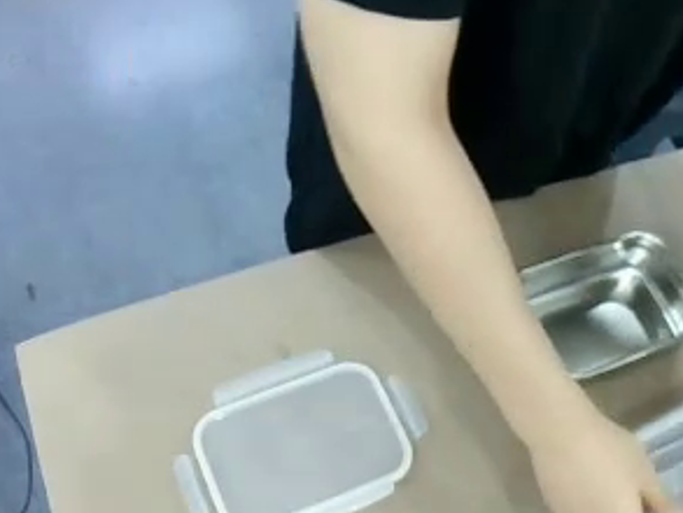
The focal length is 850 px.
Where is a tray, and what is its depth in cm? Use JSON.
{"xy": [614, 301], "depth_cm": 88.6}
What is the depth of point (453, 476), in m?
0.780
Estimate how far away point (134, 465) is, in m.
0.758
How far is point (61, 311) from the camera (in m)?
1.821
